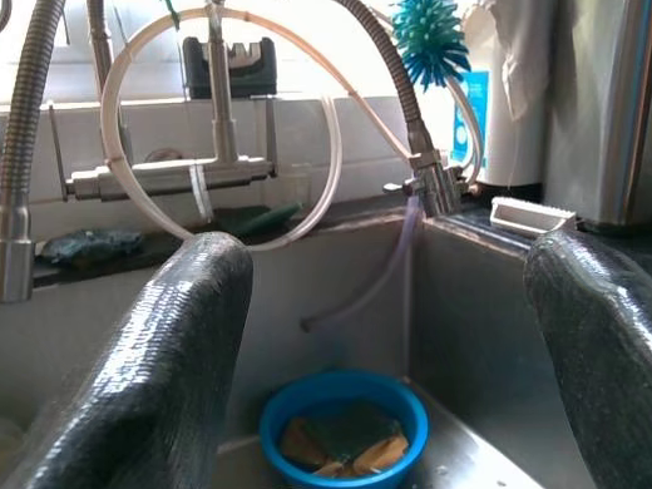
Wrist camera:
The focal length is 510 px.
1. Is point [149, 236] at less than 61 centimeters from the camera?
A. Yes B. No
A.
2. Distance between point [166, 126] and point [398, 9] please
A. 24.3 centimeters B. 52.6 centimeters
A.
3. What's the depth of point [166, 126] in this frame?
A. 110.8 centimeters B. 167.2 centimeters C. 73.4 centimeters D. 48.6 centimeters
D.
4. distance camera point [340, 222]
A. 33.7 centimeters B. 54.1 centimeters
B.
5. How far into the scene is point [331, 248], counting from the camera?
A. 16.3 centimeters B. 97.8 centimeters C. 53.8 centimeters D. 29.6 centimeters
C.
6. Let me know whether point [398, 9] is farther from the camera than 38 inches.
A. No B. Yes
A.
